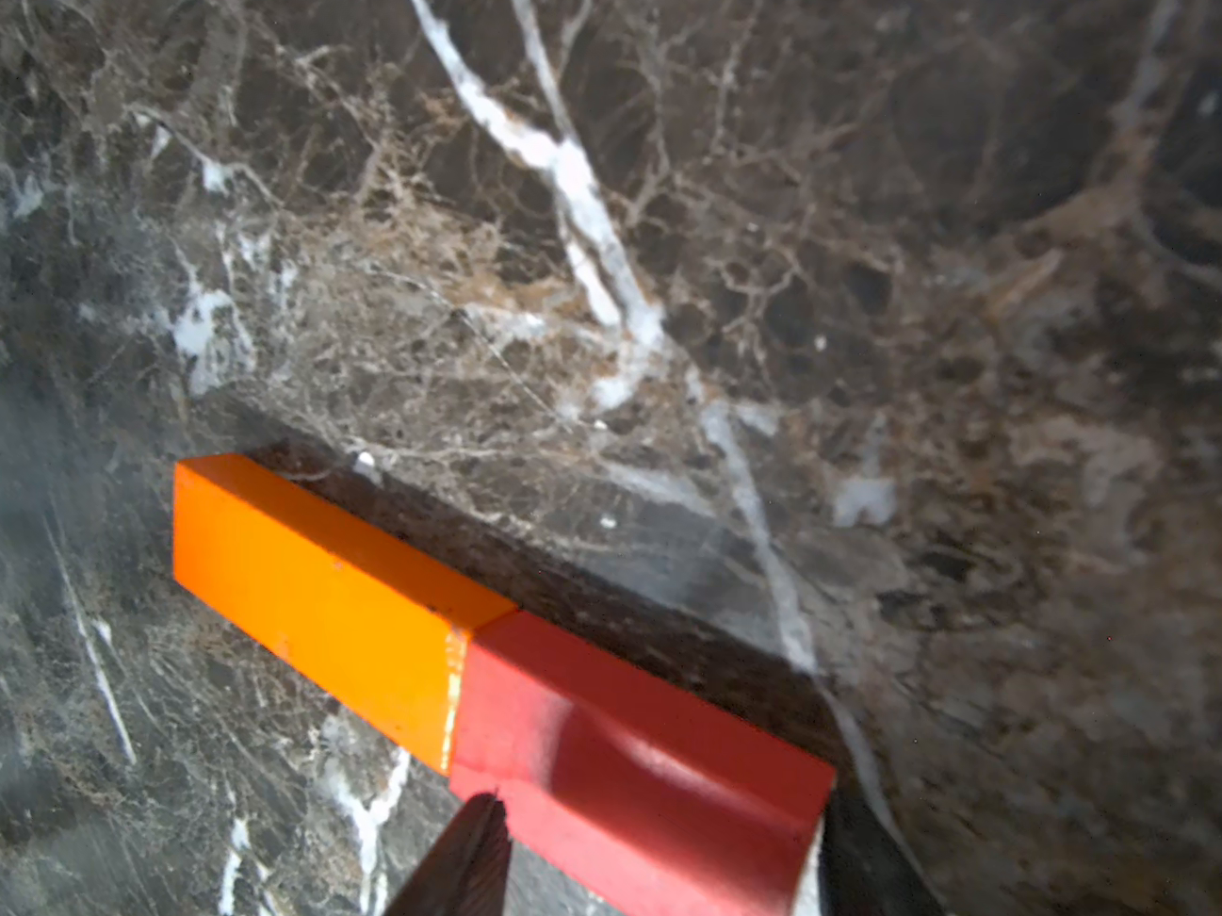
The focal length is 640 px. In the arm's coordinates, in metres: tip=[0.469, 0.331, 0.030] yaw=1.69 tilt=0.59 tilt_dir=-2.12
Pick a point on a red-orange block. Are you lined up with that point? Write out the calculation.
Red-orange block: at (652, 794)
Going straight down, the gripper lands at: (656, 821)
Error right in the picture ≈ 0.000 m
Error up in the picture ≈ 0.005 m
Picture right, in the arm's axes = (cos(yaw), sin(yaw)) = (cos(1.69), sin(1.69)) = (-0.119, 0.993)
Picture up, in the arm's axes = (-sin(yaw), cos(yaw)) = (-0.993, -0.119)
Move = error right × picture right + error up × picture up = 0.000 × (-0.119, 0.993) + 0.005 × (-0.993, -0.119) = (-0.005, -0.001) m
Target = tip + move = (0.469, 0.331) + (-0.005, -0.001) = (0.464, 0.330) m
Length of the move = √((-0.005)² + (-0.001)²) = 0.005 m
Lined up (within 0.02 m)? 0.005 < 0.02, so yes
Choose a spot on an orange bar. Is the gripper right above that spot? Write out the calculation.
Orange bar: at (350, 602)
Going straight down, the gripper lands at: (656, 821)
Error right in the picture ≈ -0.065 m
Error up in the picture ≈ 0.022 m
Picture right, in the arm's axes = (cos(yaw), sin(yaw)) = (cos(1.69), sin(1.69)) = (-0.119, 0.993)
Picture up, in the arm's axes = (-sin(yaw), cos(yaw)) = (-0.993, -0.119)
Move = error right × picture right + error up × picture up = -0.065 × (-0.119, 0.993) + 0.022 × (-0.993, -0.119) = (-0.014, -0.067) m
Target = tip + move = (0.469, 0.331) + (-0.014, -0.067) = (0.455, 0.264) m
Length of the move = √((-0.014)² + (-0.067)²) = 0.068 m
Lined up (within 0.02 m)? 0.068 ≥ 0.02, so no
